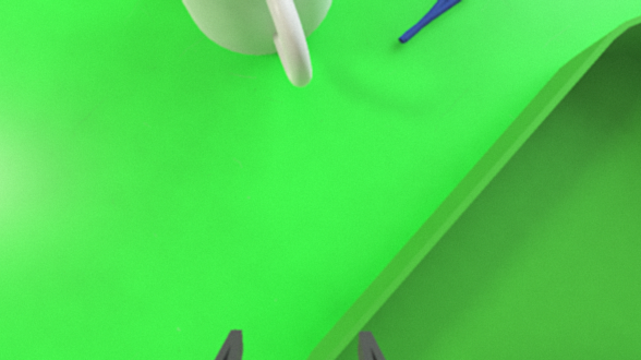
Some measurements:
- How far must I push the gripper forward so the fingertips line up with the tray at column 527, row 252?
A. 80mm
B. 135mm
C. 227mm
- A
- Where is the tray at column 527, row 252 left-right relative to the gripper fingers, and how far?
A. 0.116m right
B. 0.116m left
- A
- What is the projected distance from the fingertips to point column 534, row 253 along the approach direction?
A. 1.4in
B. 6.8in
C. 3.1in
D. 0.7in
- C
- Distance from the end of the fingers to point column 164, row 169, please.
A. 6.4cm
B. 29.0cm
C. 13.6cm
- C
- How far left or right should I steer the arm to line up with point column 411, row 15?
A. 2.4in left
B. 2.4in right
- B
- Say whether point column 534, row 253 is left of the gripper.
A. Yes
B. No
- B
